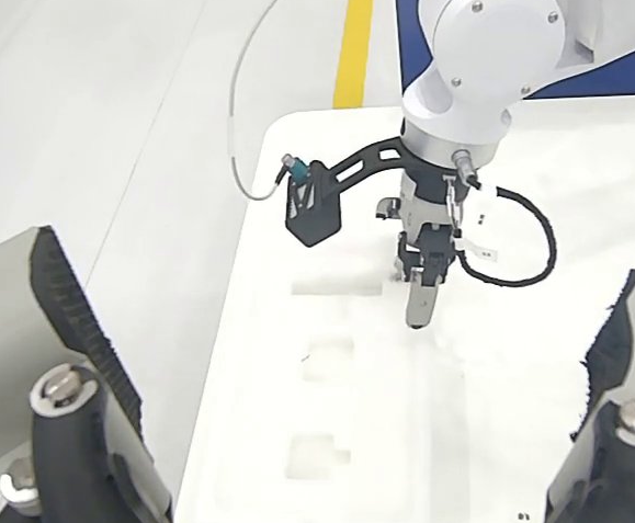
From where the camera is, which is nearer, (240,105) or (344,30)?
(240,105)

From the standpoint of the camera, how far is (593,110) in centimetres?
67.6

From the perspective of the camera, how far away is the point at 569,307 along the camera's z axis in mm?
528

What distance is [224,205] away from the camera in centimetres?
152.6

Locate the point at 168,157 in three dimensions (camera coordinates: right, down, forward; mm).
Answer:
(-471, -329, 1685)

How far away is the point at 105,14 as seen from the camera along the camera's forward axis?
7.449 feet

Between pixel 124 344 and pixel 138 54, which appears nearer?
pixel 124 344

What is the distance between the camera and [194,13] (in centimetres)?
214.7

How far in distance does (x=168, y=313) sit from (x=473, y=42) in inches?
46.85

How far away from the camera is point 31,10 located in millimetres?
2433

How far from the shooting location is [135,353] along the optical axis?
1306 millimetres

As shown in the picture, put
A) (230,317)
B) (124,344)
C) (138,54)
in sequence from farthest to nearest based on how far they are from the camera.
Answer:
(138,54), (124,344), (230,317)

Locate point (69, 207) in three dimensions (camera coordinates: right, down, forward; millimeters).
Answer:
(-755, -164, 1639)

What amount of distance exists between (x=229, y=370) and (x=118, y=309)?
0.968m

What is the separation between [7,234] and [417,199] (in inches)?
62.44

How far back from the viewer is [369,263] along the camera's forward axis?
57.0 centimetres

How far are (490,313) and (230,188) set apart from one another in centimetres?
114.3

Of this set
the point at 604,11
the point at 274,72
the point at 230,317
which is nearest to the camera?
the point at 604,11

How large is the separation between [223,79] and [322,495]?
168.7 centimetres

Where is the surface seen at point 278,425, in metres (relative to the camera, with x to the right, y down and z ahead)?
(-0.036, 0.149, 0.485)

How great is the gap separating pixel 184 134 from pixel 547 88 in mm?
1262

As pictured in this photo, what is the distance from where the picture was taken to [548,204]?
0.605 meters

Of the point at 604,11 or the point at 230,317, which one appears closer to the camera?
the point at 604,11
